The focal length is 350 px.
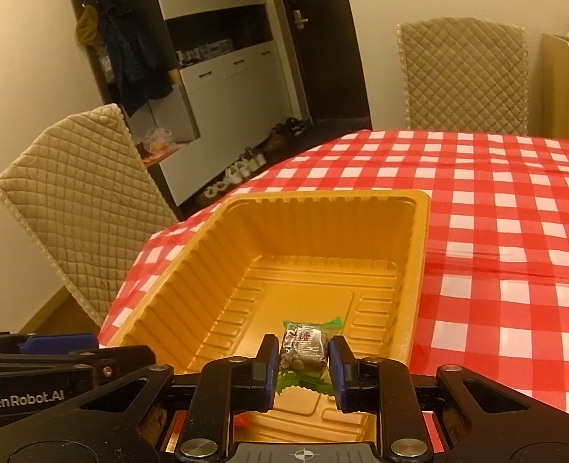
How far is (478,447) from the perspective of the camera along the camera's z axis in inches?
1.92

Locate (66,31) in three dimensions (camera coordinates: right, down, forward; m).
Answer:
(-1.356, -1.257, 1.652)

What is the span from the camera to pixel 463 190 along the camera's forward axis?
418 millimetres

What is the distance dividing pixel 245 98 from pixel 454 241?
2618mm

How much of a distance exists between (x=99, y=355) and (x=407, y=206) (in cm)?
27.1

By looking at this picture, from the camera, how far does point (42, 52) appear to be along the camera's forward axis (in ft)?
5.108

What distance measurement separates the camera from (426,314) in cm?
27.8

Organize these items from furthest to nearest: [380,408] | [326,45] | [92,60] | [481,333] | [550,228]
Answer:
[326,45] > [92,60] > [550,228] > [481,333] > [380,408]

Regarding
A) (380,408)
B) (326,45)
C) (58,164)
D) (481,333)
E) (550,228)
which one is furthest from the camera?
(326,45)

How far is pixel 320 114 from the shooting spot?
11.017ft

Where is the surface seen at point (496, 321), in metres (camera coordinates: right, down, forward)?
(0.172, 0.071, 0.247)

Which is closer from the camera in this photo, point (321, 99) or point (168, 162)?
point (168, 162)

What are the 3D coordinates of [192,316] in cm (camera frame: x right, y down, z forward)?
(-8.5, 7.6, 31.2)

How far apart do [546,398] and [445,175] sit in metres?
0.339

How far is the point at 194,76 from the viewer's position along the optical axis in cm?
221.0

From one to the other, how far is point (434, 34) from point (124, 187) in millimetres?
1057

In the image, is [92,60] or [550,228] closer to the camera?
[550,228]

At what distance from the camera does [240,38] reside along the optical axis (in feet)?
8.886

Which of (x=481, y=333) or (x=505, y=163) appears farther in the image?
(x=505, y=163)

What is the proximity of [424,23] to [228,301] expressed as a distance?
1084 mm

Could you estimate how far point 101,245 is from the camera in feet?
2.811

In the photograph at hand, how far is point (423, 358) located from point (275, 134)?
9.420 feet

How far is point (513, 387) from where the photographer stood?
19.6 cm
